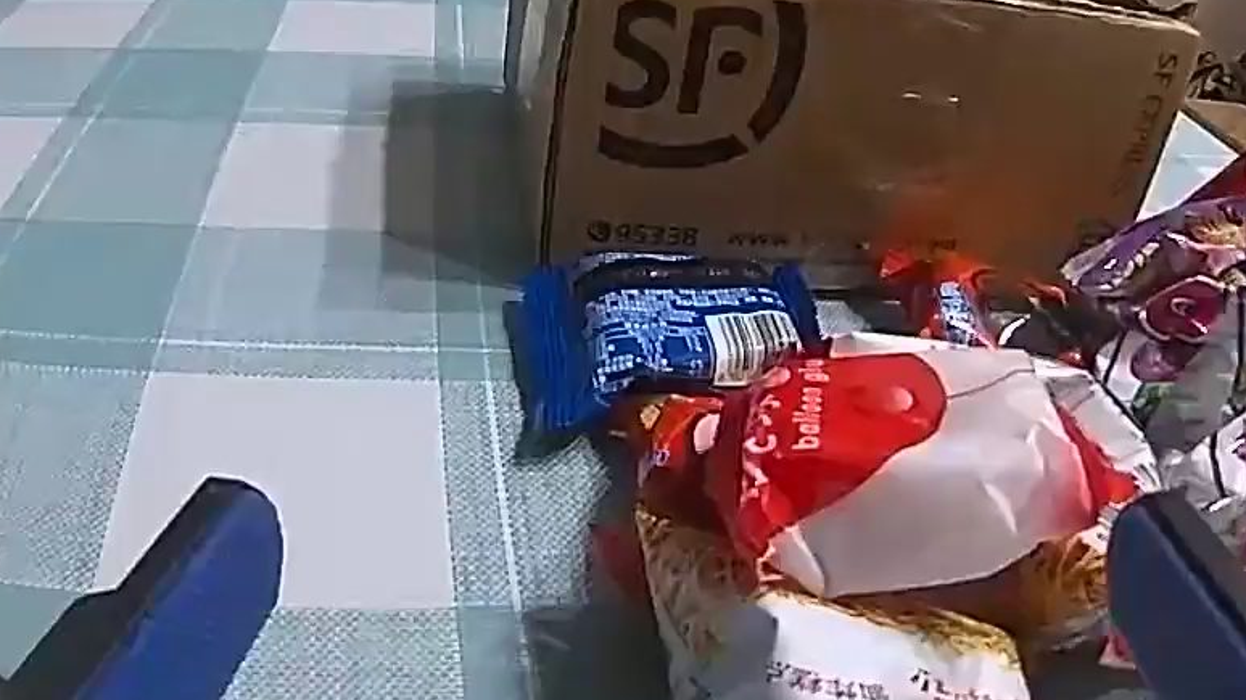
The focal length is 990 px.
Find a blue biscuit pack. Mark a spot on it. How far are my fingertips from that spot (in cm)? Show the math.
Where the fingertips would meet: at (690, 464), depth ~ 13.1 cm
Blue biscuit pack: at (664, 329), depth ~ 29.7 cm
Forward = object depth - fingertip depth = 29.7 - 13.1 = 16.6 cm
Right of the fingertips ~ -0.8 cm
Down from the fingertips ~ 0.2 cm
Distance = sqrt(forward**2 + right**2 + down**2) = sqrt(16.6**2 + (-0.8)**2 + 0.2**2) = 16.6 cm
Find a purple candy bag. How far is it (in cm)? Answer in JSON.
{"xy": [1204, 321], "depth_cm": 29.2}
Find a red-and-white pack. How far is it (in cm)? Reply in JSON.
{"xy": [916, 464], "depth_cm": 17.4}
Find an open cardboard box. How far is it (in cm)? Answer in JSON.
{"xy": [852, 94], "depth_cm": 33.9}
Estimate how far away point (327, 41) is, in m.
0.541
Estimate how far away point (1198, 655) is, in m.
0.087
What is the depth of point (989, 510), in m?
0.168
